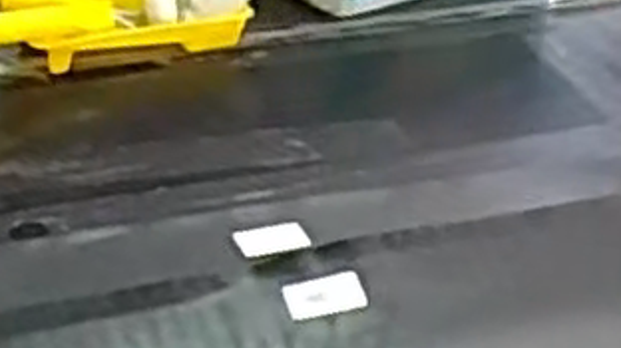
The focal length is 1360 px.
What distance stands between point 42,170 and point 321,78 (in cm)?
28.2

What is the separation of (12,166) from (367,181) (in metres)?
0.267

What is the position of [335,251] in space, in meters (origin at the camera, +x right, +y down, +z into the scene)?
(0.016, 0.051, 0.889)

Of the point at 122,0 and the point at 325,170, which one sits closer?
the point at 325,170

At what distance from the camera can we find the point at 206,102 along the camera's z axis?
108.4 centimetres

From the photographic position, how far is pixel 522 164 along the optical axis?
111.9 centimetres

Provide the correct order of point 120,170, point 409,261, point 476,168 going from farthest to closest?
point 476,168 → point 120,170 → point 409,261

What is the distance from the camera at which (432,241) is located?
3.025ft

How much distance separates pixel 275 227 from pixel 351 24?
1.144 feet

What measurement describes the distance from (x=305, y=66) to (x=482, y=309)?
0.357 m

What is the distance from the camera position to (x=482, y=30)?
1.275m

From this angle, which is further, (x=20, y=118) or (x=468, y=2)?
(x=468, y=2)

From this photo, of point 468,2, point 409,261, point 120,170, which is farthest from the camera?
point 468,2

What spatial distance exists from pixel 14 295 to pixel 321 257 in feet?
0.650

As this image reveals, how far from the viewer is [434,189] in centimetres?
99.2

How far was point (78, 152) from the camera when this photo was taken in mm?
1007

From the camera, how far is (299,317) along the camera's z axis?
85.5 centimetres

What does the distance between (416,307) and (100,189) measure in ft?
0.810

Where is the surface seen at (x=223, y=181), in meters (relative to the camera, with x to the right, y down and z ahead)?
(-0.063, 0.006, 0.993)

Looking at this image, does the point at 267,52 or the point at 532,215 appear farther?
the point at 267,52

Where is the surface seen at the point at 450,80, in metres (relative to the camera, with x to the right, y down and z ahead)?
(0.124, -0.083, 1.219)

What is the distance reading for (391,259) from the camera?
894mm

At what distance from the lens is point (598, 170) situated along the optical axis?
1.129 metres
